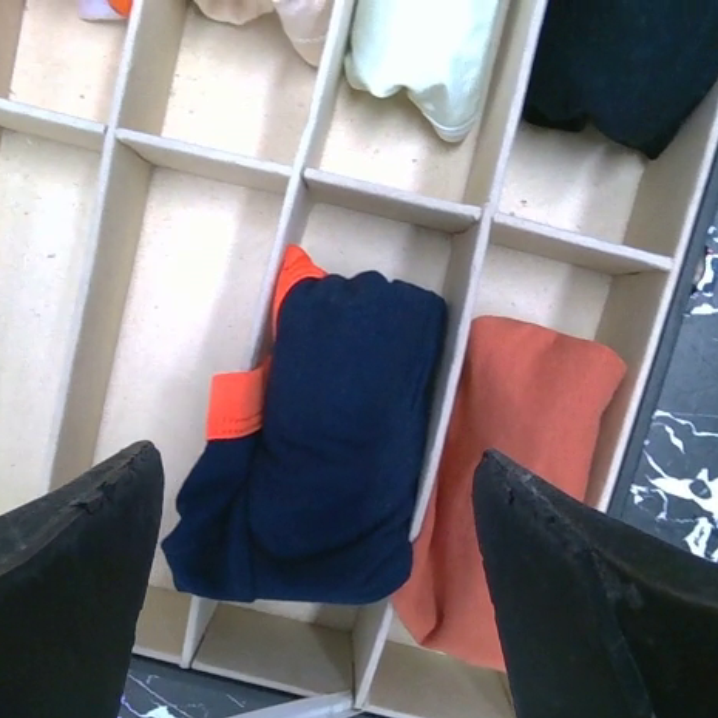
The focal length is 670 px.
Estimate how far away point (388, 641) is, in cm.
24.6
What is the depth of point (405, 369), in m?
0.203
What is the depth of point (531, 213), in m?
0.241
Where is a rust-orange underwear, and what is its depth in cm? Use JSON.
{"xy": [525, 408], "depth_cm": 20.0}
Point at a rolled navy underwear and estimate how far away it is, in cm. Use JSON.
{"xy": [325, 440], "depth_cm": 20.3}
